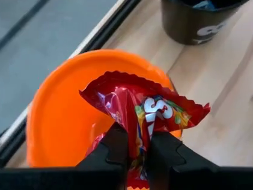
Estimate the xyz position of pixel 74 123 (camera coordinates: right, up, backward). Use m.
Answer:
(-0.076, -0.041, -0.280)

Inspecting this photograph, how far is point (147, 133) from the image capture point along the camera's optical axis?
0.289 feet

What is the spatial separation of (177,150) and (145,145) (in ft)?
0.060

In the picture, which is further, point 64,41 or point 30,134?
point 64,41

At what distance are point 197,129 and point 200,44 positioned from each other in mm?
158

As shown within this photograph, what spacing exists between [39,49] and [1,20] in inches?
18.85

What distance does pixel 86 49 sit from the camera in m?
0.371

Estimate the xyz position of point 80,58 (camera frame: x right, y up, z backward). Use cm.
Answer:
(-5.5, 4.4, -23.2)

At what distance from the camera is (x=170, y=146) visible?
73 mm

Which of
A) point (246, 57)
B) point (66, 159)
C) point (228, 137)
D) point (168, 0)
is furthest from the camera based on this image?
point (246, 57)

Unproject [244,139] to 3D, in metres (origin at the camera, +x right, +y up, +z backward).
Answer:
(0.188, -0.070, -0.317)

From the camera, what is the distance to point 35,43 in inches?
55.48

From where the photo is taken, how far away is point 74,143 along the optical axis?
274 millimetres

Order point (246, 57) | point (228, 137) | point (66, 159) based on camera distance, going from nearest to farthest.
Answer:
1. point (66, 159)
2. point (228, 137)
3. point (246, 57)

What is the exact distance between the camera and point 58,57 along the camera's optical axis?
1353 millimetres

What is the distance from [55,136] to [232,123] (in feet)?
0.905

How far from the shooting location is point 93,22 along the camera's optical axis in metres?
1.410

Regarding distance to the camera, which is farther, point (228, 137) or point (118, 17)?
point (118, 17)

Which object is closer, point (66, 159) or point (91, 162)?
point (91, 162)

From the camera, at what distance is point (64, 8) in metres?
1.478

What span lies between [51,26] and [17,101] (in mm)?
606

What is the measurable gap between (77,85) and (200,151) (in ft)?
0.716

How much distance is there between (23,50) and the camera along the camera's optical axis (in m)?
1.404
